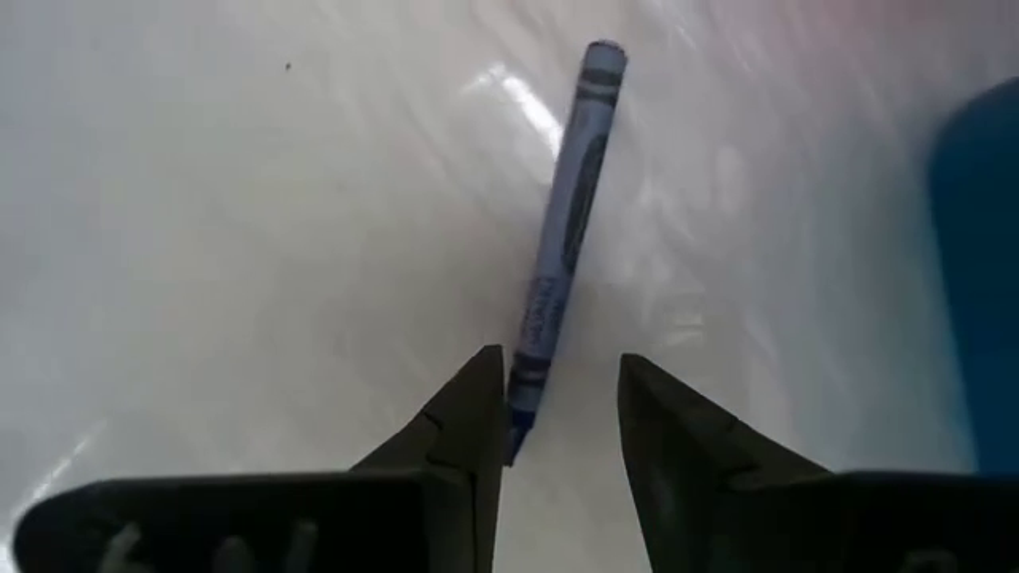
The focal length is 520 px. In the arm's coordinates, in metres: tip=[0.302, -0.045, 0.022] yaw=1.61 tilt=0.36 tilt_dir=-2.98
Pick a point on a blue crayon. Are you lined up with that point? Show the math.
Blue crayon: pixel (561, 239)
Going straight down, the gripper lands at: (564, 375)
Offset right in the image ≈ -0.001 m
Offset up in the image ≈ 0.028 m
Image right, in the arm's axes = (cos(yaw), sin(yaw)) = (cos(1.61), sin(1.61)) = (-0.039, 0.999)
Image up, in the arm's axes = (-sin(yaw), cos(yaw)) = (-0.999, -0.039)
Move = offset right × image right + offset up × image up = -0.001 × (-0.039, 0.999) + 0.028 × (-0.999, -0.039) = (-0.028, -0.002) m
New position = tip + move = (0.302, -0.045) + (-0.028, -0.002) = (0.274, -0.047) m
Length of the move = √((-0.028)² + (-0.002)²) = 0.028 m
Lined up (within 0.02 m)? 0.028 ≥ 0.02, so no
